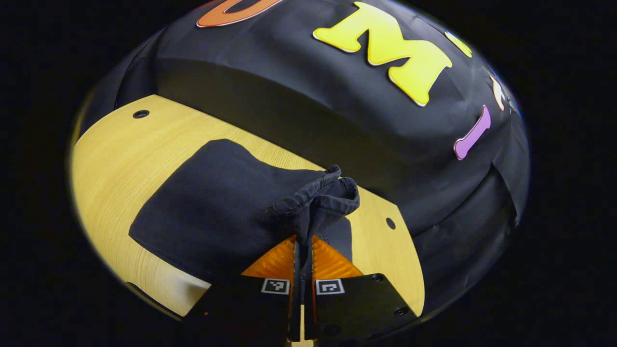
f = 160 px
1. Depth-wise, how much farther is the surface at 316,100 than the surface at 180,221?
192 mm
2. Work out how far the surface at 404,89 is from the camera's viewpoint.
266 mm
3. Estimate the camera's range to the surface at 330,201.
134 mm
